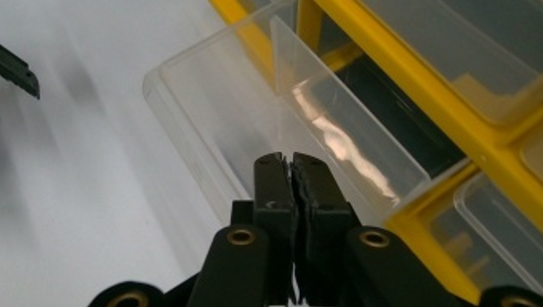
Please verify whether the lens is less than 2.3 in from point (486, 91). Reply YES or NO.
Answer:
NO
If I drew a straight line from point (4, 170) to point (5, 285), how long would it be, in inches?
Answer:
about 3.5 in
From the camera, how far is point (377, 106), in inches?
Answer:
about 10.8 in
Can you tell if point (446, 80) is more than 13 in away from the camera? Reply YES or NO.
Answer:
NO
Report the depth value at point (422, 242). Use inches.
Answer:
about 8.2 in
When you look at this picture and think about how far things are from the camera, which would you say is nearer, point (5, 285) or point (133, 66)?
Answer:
point (5, 285)
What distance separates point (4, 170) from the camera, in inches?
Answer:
about 10.2 in
